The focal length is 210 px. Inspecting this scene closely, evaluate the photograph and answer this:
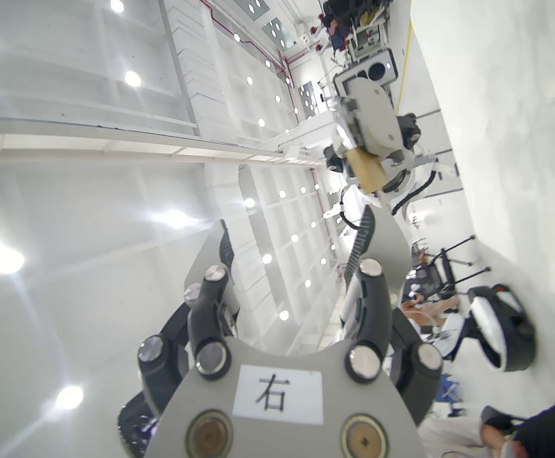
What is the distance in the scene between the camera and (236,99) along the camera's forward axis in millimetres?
5032

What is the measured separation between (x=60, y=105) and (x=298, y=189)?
541.6 centimetres

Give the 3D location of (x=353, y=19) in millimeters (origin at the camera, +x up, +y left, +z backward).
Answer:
(3709, -1476, -3768)

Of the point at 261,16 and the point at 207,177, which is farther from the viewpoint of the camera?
the point at 261,16

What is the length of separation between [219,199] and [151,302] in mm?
2008

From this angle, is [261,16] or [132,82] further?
[261,16]

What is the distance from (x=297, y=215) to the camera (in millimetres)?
6105

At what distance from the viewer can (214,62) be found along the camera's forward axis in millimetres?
4401

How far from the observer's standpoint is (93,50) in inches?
108.36

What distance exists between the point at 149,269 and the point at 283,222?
11.225 ft

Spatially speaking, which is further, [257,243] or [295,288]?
[295,288]

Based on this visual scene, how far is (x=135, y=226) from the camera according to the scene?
9.108 feet

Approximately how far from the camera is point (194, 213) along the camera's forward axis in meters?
3.533

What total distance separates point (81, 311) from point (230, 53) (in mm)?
5998

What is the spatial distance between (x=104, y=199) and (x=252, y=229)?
2646 mm

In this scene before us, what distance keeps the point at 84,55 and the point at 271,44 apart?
5.244 m

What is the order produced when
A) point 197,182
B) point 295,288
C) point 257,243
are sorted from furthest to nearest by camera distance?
point 295,288
point 257,243
point 197,182

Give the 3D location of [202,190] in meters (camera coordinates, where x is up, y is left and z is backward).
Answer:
(0.451, 1.332, -3.773)

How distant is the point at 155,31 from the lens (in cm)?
367.9

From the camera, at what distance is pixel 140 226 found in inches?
110.92

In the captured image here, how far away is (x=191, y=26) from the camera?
404.2 cm

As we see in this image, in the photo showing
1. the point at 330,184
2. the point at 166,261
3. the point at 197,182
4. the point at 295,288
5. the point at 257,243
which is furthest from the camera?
the point at 330,184

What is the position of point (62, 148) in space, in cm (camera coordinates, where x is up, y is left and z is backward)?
(72.9, 237.9, -215.1)
